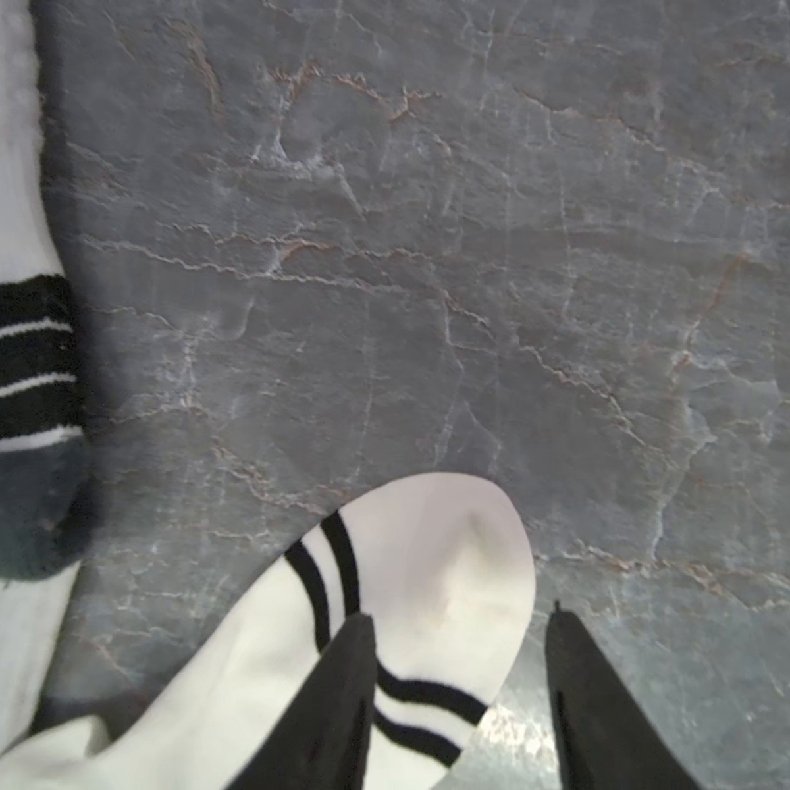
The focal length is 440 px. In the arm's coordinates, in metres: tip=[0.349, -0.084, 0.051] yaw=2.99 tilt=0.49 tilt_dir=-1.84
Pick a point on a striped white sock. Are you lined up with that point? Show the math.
Striped white sock: at (431, 561)
Going straight down, the gripper lands at: (445, 572)
Gap right in the image ≈ -0.004 m
Gap up in the image ≈ 0.004 m
Image right, in the arm's axes = (cos(yaw), sin(yaw)) = (cos(2.99), sin(2.99)) = (-0.989, 0.151)
Image up, in the arm's axes = (-sin(yaw), cos(yaw)) = (-0.151, -0.989)
Move = gap right × image right + gap up × image up = -0.004 × (-0.989, 0.151) + 0.004 × (-0.151, -0.989) = (0.003, -0.005) m
Goal = tip + move = (0.349, -0.084) + (0.003, -0.005) = (0.352, -0.089) m
Length of the move = √(0.003² + (-0.005)²) = 0.006 m
Lined up (within 0.02 m)? 0.006 < 0.02, so yes
